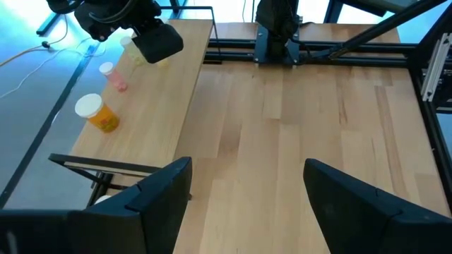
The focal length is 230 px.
What's the vertical misalignment between the gripper heading and the pinkish bottle, seen in the wrist cam?
Answer: Up: 1.4 centimetres
What left-right shift would put the TCP in line with the pinkish bottle?
Options: left: 24.0 centimetres | right: 24.0 centimetres
Answer: left: 24.0 centimetres
Along the approach axis only, how far from the fingertips to the pinkish bottle?
Options: 5.9 centimetres | 34.8 centimetres | 10.7 centimetres | 19.3 centimetres
Answer: 34.8 centimetres
